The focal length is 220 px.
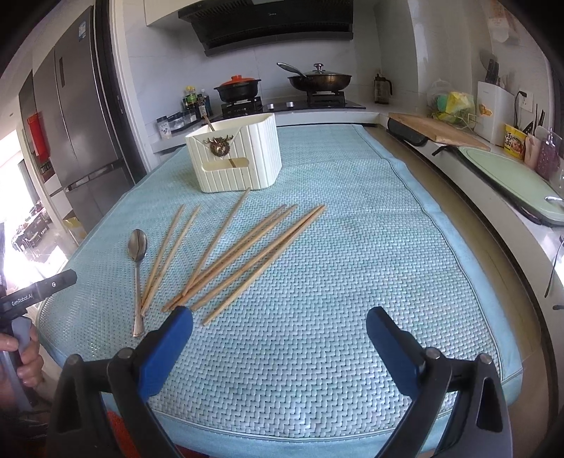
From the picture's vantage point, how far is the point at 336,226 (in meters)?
0.289

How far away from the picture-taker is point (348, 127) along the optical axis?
0.688m

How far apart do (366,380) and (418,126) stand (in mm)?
603

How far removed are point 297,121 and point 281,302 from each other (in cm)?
76.5

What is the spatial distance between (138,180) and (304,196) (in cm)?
96.6

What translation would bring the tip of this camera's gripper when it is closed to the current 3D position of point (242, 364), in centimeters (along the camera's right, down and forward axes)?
(-3.2, 6.8, 3.5)

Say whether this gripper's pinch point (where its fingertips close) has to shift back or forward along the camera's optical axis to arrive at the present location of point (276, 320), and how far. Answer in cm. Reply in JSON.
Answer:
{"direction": "forward", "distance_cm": 6.7}

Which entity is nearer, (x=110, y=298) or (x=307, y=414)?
(x=307, y=414)

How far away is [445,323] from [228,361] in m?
0.211

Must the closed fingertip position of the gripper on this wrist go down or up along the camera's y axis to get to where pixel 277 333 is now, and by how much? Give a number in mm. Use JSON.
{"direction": "down", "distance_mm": 45}

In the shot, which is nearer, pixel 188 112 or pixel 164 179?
pixel 164 179

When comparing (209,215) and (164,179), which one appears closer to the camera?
(209,215)

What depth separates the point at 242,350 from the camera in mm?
176

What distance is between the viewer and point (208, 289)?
23.5 centimetres

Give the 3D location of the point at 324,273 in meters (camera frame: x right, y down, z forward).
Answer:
(0.050, 0.033, 0.232)

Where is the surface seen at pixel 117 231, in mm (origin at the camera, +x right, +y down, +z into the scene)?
(-354, -28, 381)

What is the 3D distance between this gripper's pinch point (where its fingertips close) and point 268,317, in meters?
0.080

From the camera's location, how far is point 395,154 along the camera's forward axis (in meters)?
0.473

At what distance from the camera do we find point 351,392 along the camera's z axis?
0.439 feet

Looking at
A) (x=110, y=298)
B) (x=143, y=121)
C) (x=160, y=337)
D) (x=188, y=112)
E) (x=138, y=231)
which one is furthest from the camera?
(x=188, y=112)

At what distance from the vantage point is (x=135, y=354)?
0.061 m

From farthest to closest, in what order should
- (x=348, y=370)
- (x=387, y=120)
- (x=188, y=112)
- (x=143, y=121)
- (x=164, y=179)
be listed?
(x=188, y=112), (x=143, y=121), (x=387, y=120), (x=164, y=179), (x=348, y=370)

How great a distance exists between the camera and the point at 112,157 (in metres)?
0.816

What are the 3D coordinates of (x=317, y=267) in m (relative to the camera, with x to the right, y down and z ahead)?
(0.043, 0.027, 0.240)

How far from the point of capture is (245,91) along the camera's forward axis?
88.4 cm

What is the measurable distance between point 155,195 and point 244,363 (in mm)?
481

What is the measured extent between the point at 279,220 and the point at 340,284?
0.136m
